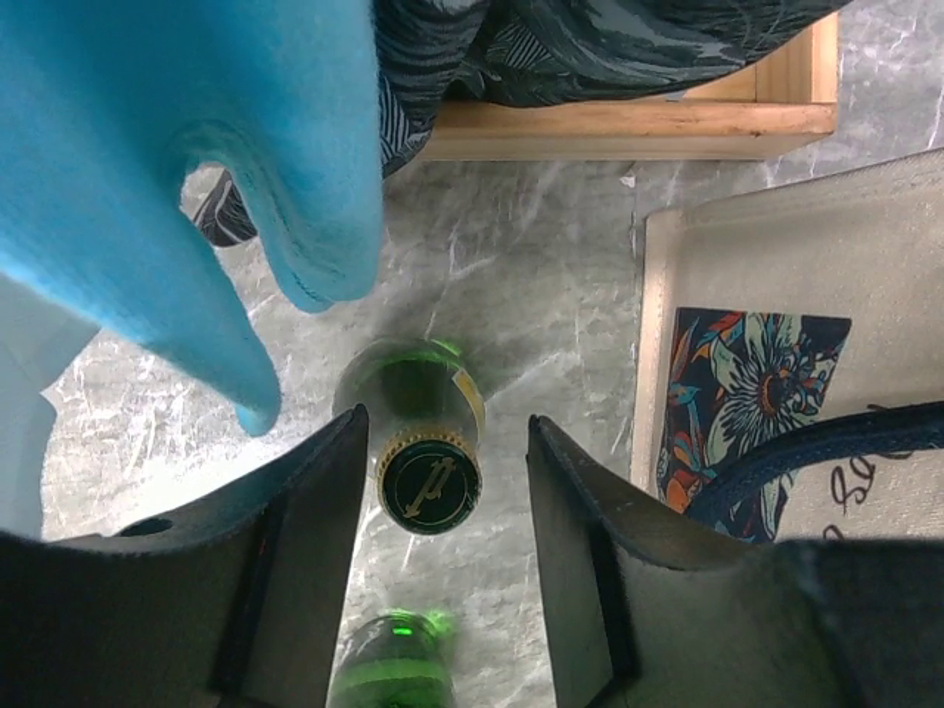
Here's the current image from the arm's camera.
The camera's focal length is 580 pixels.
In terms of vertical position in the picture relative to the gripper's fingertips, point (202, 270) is further up.
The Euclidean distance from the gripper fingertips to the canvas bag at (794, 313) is 15.8 centimetres.
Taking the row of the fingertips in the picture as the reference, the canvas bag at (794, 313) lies above it.
